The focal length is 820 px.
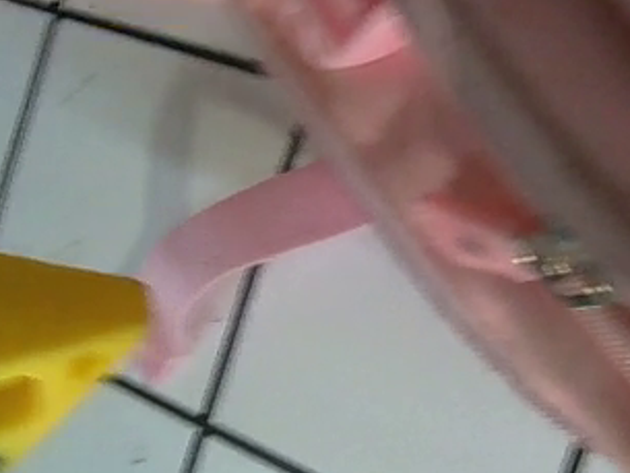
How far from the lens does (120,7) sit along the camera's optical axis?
0.261m

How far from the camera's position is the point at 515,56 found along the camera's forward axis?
0.112 meters

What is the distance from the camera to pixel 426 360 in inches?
8.03

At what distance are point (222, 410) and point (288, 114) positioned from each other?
84 mm

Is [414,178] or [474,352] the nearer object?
[414,178]

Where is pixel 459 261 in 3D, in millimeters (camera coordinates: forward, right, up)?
(138, 25, -4)

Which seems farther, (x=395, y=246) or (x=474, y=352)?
(x=474, y=352)

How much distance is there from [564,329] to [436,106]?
0.048 m

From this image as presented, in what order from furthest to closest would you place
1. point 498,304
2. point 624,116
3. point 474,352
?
1. point 474,352
2. point 498,304
3. point 624,116

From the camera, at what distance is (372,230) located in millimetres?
214

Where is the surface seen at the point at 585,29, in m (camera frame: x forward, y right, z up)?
(0.107, 0.036, 0.028)

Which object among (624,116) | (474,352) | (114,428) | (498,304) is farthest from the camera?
(114,428)

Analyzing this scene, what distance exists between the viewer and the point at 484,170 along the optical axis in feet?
0.438

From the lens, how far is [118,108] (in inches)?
10.18

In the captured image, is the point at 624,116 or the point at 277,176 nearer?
the point at 624,116

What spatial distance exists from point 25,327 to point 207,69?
0.118 metres

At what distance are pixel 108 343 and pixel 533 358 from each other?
0.246ft

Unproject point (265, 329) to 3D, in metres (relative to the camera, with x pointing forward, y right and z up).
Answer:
(0.227, -0.013, -0.026)

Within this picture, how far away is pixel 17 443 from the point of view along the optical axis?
0.149m

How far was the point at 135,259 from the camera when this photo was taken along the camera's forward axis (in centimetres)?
25.0

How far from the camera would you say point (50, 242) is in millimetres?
267

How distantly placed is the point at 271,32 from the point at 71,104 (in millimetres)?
112

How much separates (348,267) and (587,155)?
0.378 feet
